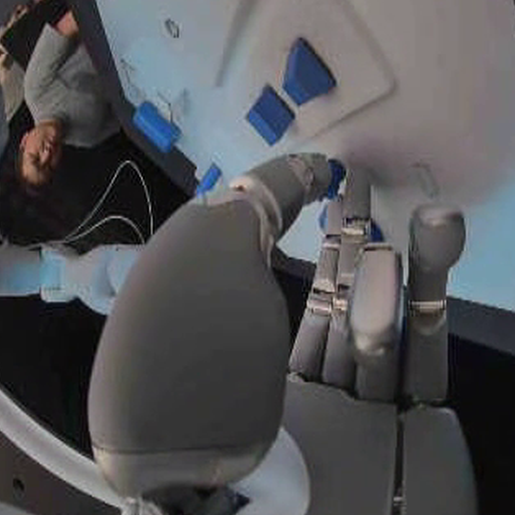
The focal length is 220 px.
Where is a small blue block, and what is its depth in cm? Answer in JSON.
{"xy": [307, 77], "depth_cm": 8.0}
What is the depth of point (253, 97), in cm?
13.0
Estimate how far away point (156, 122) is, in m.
0.239
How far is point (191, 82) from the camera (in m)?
0.161
